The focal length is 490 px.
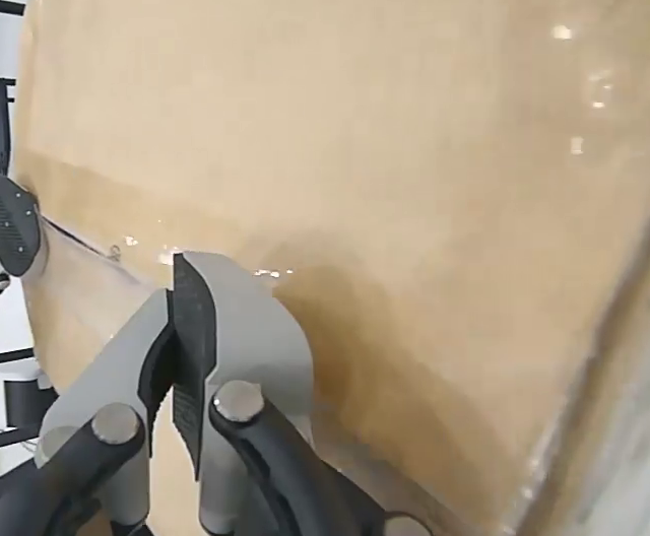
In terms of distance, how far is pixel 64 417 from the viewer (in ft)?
0.26

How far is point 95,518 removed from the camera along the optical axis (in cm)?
7.0

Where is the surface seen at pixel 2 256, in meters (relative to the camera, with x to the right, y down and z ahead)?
(-0.179, -0.004, 0.244)

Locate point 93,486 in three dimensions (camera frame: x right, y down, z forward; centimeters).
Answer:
(-3.4, 3.3, 6.8)

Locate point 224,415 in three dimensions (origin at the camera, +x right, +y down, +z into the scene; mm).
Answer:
(-15, 23, 71)

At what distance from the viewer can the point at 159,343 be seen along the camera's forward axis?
95mm

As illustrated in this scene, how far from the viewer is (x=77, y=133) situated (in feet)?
0.73

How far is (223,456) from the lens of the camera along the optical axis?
0.07m

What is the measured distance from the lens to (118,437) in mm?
72

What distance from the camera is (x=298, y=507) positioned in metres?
0.06

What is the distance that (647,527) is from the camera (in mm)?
234

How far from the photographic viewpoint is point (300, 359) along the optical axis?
0.286 ft
